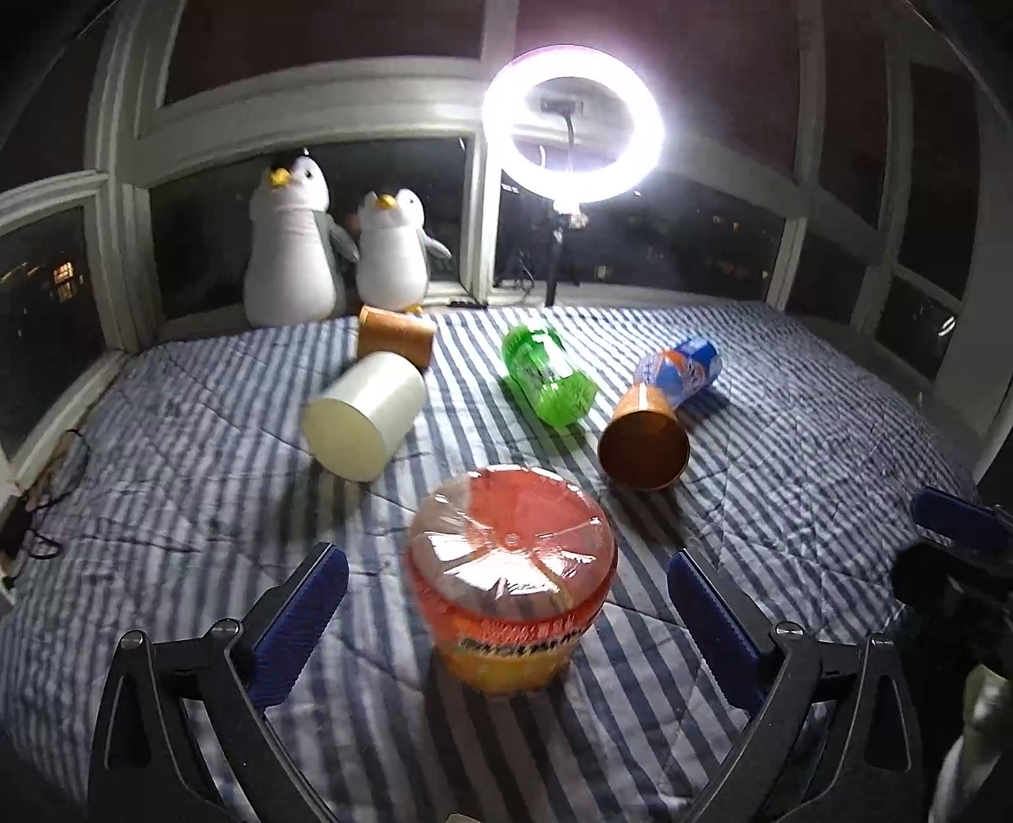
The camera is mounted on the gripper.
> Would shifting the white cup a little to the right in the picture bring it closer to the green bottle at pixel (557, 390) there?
yes
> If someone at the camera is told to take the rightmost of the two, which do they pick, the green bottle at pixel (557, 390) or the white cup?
the green bottle
